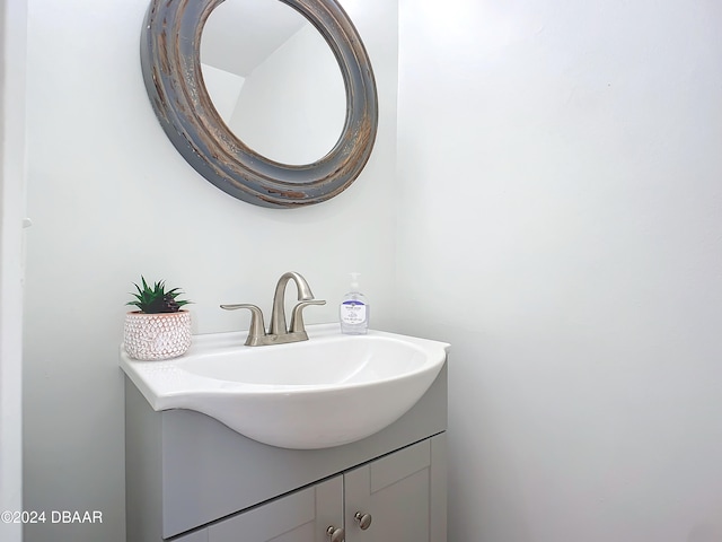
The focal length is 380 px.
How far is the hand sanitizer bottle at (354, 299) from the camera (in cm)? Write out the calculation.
Endpoints: (354, 272), (354, 334)
Actual size ≈ 18.0 cm
Size in pixels = 334 − 272 = 62 px
Distance from the camera = focal length × actual size ÷ size in pixels = 380 × 18.0 ÷ 62 = 110.3 cm
